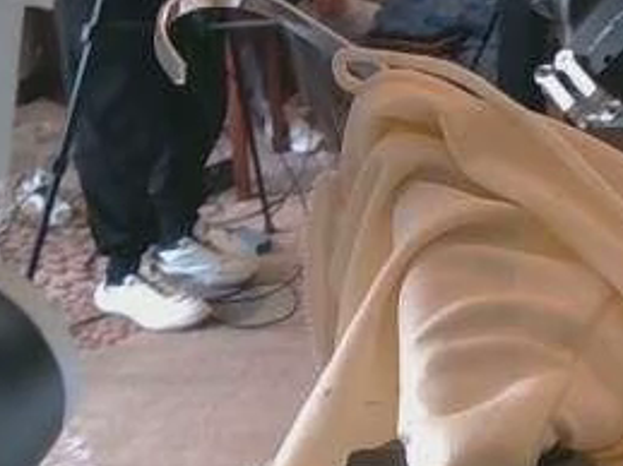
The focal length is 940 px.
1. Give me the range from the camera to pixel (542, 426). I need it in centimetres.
18.8 cm
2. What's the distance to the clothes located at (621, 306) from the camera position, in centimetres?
21.4 cm
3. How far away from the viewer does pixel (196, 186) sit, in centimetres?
220.9 cm
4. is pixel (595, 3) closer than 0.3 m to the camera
nope
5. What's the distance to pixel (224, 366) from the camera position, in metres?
1.938 m
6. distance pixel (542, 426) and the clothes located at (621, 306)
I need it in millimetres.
43 mm
